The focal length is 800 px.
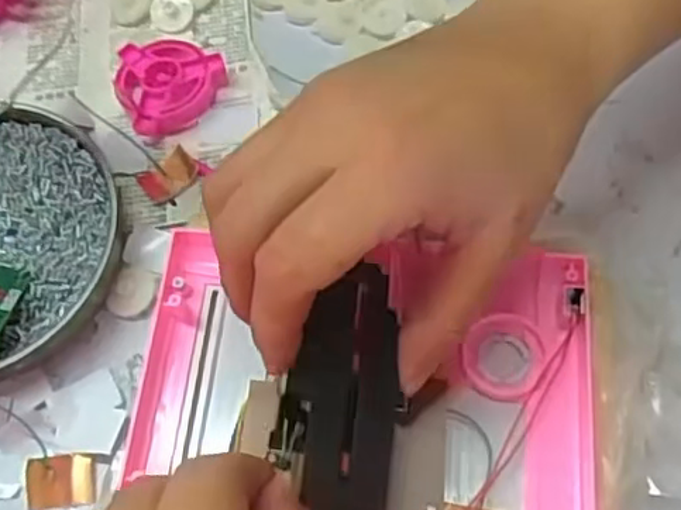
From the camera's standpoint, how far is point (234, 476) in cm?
21.8

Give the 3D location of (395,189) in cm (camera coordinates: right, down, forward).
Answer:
(1.5, -1.7, 21.5)

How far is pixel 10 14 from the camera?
17.05 inches

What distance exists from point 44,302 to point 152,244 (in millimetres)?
54

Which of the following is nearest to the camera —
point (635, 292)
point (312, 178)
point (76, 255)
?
point (312, 178)

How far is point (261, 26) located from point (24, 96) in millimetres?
128

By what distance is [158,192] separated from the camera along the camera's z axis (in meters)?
0.376

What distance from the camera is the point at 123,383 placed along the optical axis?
0.341 meters

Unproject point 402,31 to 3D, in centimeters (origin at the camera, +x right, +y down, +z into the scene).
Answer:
(3.1, -11.4, 41.1)

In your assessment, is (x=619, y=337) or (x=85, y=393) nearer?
(x=619, y=337)

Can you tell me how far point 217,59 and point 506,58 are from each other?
7.54 inches

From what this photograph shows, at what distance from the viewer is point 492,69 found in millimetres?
237

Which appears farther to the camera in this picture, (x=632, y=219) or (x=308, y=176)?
(x=632, y=219)

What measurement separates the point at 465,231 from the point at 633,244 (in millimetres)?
141

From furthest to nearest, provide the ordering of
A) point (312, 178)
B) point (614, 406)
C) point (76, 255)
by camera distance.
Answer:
1. point (76, 255)
2. point (614, 406)
3. point (312, 178)

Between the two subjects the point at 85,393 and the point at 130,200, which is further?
the point at 130,200

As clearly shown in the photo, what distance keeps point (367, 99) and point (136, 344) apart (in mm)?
179

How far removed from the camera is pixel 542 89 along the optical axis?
24.2 centimetres

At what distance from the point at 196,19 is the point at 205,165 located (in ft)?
0.309

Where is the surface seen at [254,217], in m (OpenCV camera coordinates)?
(-0.025, -0.011, 0.233)

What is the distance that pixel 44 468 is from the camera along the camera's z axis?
316mm

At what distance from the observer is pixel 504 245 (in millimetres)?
246

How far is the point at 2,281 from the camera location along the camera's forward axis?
349 millimetres
